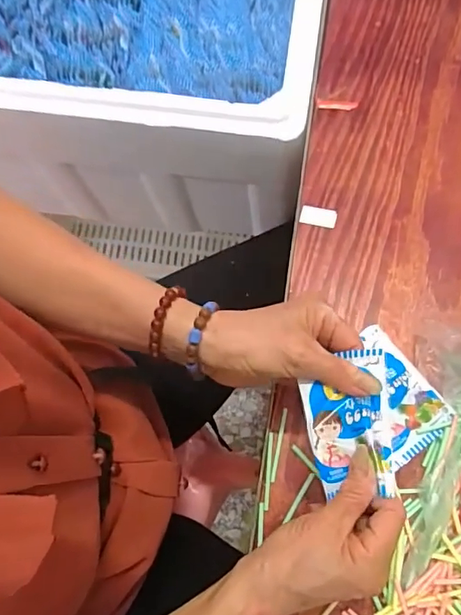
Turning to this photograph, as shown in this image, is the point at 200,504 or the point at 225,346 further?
the point at 200,504

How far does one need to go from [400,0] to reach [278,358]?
1.410 feet

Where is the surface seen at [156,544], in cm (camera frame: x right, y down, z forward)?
(-6.3, 20.4, 39.7)

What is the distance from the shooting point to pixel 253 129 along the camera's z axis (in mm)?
496

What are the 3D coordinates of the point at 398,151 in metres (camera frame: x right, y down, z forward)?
(0.161, -0.144, 0.471)

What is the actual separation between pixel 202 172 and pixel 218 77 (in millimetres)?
163

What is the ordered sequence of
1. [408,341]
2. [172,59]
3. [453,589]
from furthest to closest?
[172,59], [408,341], [453,589]

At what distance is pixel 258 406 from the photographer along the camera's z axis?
3.350ft

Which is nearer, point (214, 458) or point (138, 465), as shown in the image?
point (138, 465)

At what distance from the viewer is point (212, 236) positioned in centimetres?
67.0

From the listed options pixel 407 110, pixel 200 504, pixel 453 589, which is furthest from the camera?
pixel 200 504

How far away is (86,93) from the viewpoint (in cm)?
52.0

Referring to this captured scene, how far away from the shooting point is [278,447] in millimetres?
387

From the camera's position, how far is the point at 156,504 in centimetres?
40.7

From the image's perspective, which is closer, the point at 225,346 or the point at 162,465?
the point at 225,346

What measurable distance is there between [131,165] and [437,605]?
525 millimetres

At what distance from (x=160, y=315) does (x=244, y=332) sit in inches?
2.21

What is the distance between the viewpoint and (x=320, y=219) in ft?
1.499

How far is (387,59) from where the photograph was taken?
1.676 ft

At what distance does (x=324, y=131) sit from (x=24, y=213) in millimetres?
281

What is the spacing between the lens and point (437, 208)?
44.6 cm

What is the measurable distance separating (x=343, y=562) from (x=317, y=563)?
16 millimetres

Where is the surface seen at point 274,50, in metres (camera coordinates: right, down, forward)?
(0.059, -0.307, 0.650)
